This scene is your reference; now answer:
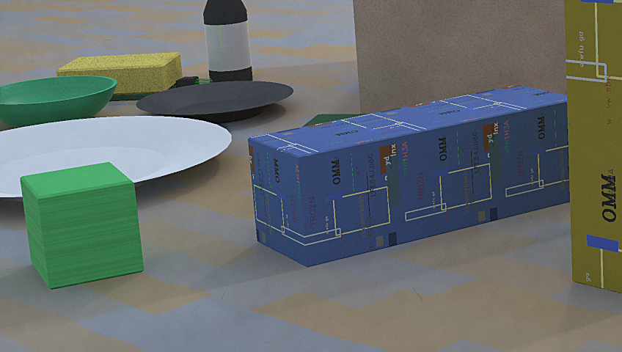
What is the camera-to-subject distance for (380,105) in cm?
106.0

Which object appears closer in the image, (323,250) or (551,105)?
(323,250)

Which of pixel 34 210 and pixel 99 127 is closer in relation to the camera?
pixel 34 210

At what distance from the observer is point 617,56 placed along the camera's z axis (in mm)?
680

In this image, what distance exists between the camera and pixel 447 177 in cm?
83.1

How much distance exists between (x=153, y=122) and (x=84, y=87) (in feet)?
0.57

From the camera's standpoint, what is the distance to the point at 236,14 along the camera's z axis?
1.35 metres

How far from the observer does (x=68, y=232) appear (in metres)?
0.79

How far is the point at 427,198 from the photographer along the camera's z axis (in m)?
0.83

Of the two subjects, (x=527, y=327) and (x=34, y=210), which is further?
(x=34, y=210)

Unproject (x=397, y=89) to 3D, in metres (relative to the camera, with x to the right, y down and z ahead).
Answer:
(0.067, -0.067, 1.054)

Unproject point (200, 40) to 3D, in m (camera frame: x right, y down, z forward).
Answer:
(-0.135, -0.166, 1.662)

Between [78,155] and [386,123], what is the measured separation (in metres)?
0.35

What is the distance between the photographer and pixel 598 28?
68.5 cm

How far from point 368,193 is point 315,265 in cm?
5.3

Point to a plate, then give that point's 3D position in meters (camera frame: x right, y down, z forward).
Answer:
(108, 142), at (-0.169, -0.028, 1.128)

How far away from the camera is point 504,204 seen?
856mm

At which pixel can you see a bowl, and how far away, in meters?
(51, 93), 1.297 meters

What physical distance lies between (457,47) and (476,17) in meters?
0.03
